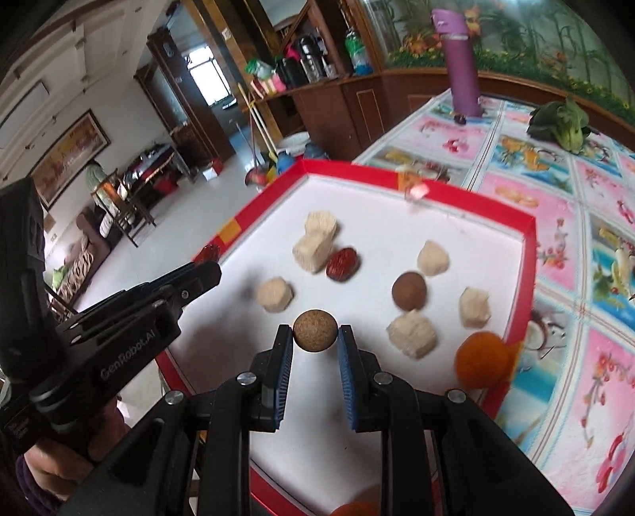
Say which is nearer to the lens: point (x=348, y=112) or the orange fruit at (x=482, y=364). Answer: orange fruit at (x=482, y=364)
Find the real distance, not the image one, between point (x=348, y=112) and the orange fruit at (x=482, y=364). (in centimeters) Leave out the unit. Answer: 146
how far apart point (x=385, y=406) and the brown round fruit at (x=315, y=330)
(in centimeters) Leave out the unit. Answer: 5
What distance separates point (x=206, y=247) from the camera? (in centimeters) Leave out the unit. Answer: 22
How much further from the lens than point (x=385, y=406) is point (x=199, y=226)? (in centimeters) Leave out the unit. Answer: 200
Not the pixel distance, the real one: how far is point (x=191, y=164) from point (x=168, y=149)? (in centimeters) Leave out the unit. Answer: 88
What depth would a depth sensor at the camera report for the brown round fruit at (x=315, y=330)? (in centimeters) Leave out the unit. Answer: 12
